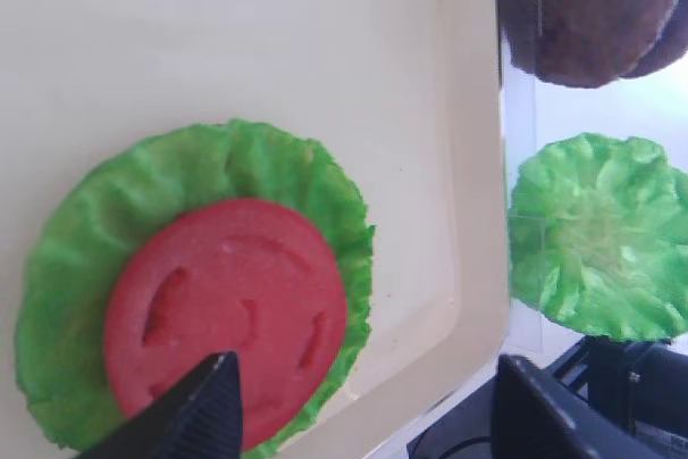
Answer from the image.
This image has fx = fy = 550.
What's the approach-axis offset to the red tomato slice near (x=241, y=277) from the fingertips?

5.1 cm more.

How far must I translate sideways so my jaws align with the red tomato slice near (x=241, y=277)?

Maybe 3.8 cm to the left.

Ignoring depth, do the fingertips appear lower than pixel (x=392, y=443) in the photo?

No.

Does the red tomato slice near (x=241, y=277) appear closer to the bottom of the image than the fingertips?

No.

